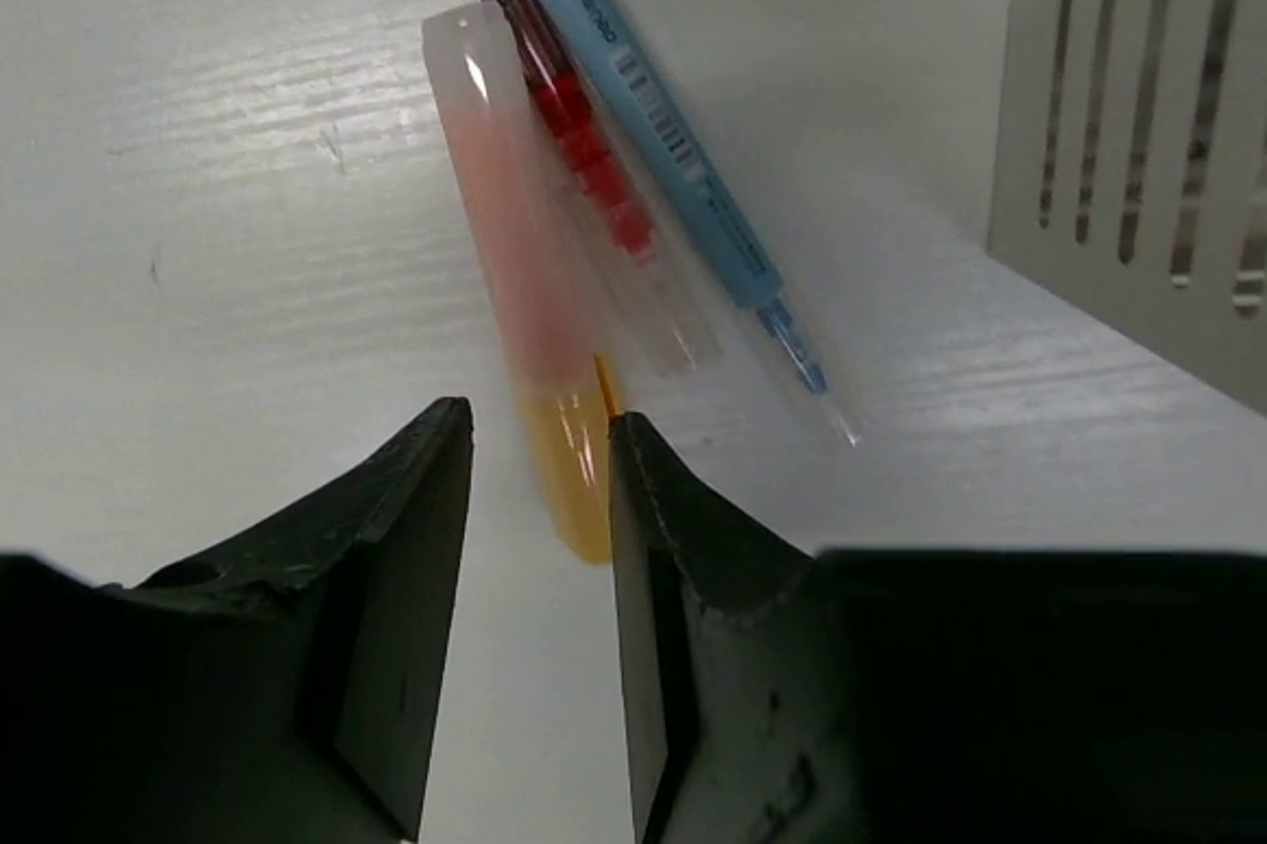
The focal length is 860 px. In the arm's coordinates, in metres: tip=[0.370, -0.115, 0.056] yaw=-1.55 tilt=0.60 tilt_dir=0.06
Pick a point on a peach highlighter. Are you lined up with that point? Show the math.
Peach highlighter: at (522, 275)
Spot straight below the gripper: (544, 369)
Offset right in the picture ≈ -0.005 m
Offset up in the picture ≈ 0.020 m
Picture right, in the arm's axes = (cos(yaw), sin(yaw)) = (cos(-1.55), sin(-1.55)) = (0.021, -1.000)
Picture up, in the arm's axes = (-sin(yaw), cos(yaw)) = (1.000, 0.021)
Move = offset right × picture right + offset up × picture up = -0.005 × (0.021, -1.000) + 0.020 × (1.000, 0.021) = (0.020, 0.005) m
New position = tip + move = (0.370, -0.115) + (0.020, 0.005) = (0.390, -0.110) m
Distance to move = √(0.020² + 0.005²) = 0.021 m
Lined up (within 0.02 m)? 0.021 ≥ 0.02, so no
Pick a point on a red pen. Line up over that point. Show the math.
Red pen: at (526, 40)
Spot straight below the gripper: (544, 369)
Offset right in the picture ≈ -0.004 m
Offset up in the picture ≈ 0.065 m
Picture right, in the arm's axes = (cos(yaw), sin(yaw)) = (cos(-1.55), sin(-1.55)) = (0.021, -1.000)
Picture up, in the arm's axes = (-sin(yaw), cos(yaw)) = (1.000, 0.021)
Move = offset right × picture right + offset up × picture up = -0.004 × (0.021, -1.000) + 0.065 × (1.000, 0.021) = (0.065, 0.005) m
New position = tip + move = (0.370, -0.115) + (0.065, 0.005) = (0.435, -0.110) m
Distance to move = √(0.065² + 0.005²) = 0.065 m
Lined up before the move (within 0.02 m)? 0.065 ≥ 0.02, so no
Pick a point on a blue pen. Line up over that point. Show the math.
Blue pen: at (690, 190)
Spot straight below the gripper: (544, 369)
Offset right in the picture ≈ 0.029 m
Offset up in the picture ≈ 0.036 m
Picture right, in the arm's axes = (cos(yaw), sin(yaw)) = (cos(-1.55), sin(-1.55)) = (0.021, -1.000)
Picture up, in the arm's axes = (-sin(yaw), cos(yaw)) = (1.000, 0.021)
Move = offset right × picture right + offset up × picture up = 0.029 × (0.021, -1.000) + 0.036 × (1.000, 0.021) = (0.037, -0.028) m
New position = tip + move = (0.370, -0.115) + (0.037, -0.028) = (0.407, -0.143) m
Distance to move = √(0.037² + (-0.028)²) = 0.046 m
Lined up before the move (within 0.02 m)? 0.046 ≥ 0.02, so no
